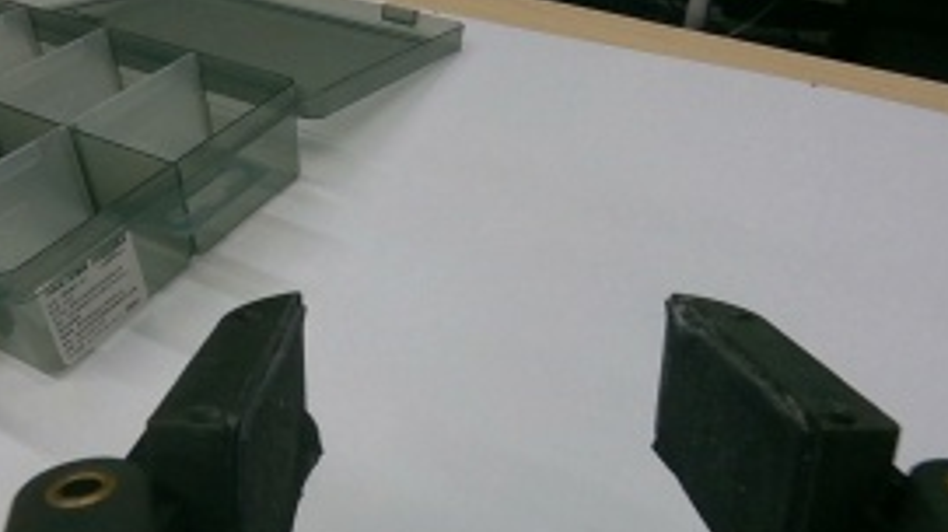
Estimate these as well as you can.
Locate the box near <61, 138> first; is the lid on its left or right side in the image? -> right
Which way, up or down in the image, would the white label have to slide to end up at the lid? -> up
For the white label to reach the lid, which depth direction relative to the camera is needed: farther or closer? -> farther
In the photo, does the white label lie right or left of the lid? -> left
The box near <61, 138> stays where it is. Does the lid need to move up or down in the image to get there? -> down
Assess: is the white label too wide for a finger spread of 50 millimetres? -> no
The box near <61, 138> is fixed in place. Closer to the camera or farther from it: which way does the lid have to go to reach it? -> closer
